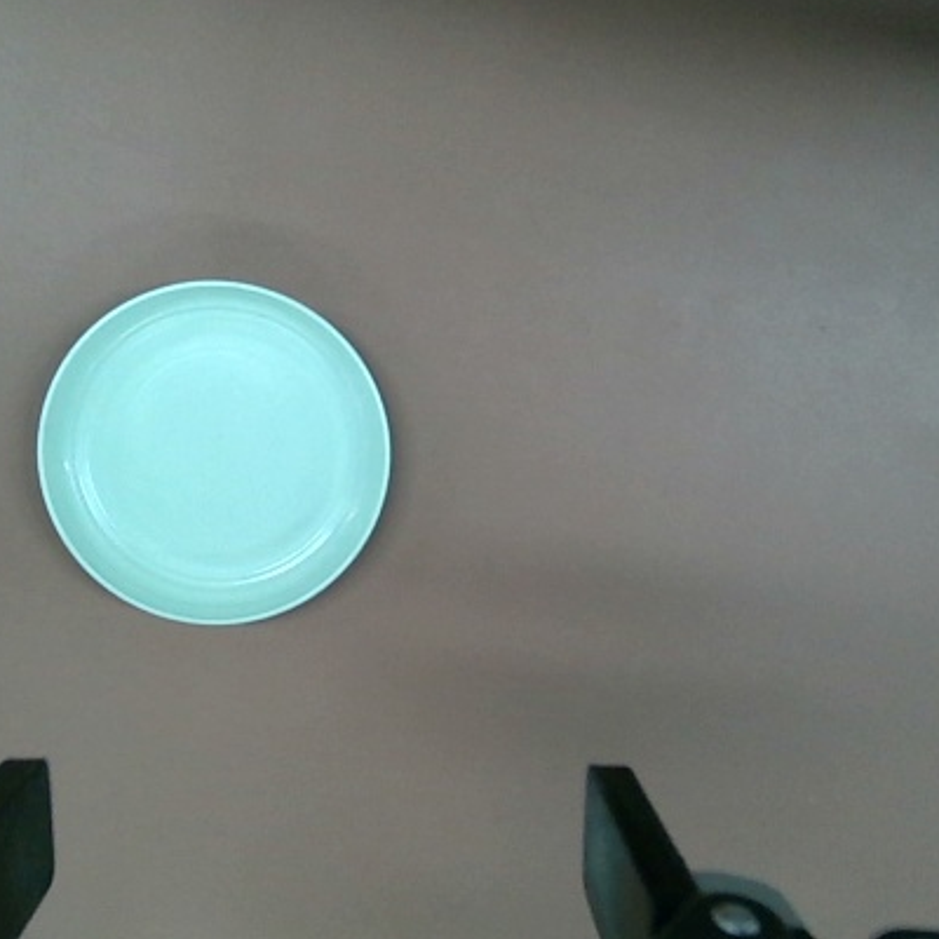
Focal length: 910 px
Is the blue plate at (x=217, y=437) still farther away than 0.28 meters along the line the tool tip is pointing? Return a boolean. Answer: True
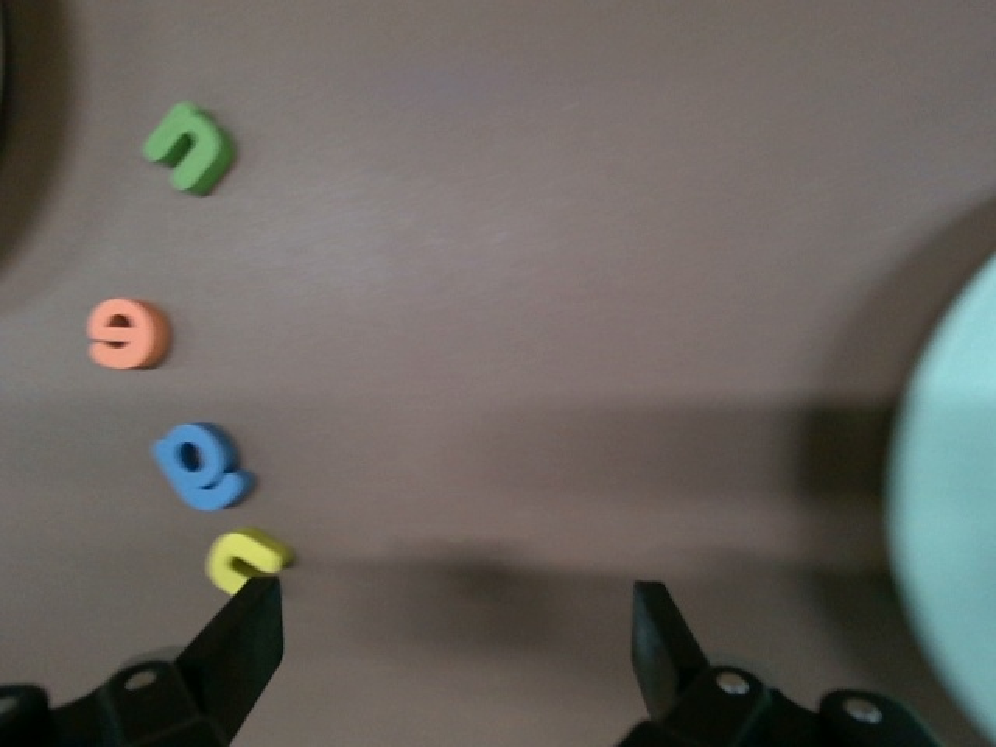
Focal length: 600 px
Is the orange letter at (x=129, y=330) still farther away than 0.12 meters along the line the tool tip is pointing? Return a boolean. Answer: False
